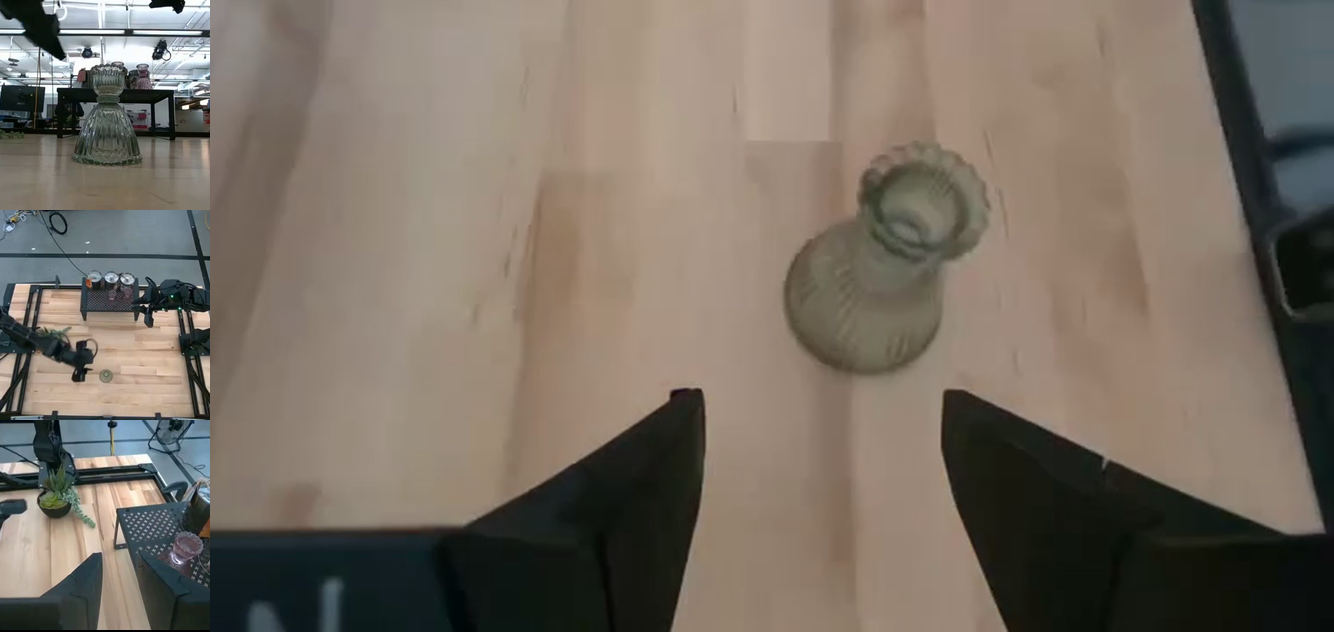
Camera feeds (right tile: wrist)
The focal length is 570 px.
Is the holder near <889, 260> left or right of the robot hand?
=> Right
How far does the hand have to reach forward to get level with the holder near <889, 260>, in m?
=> Approx. 0.078 m
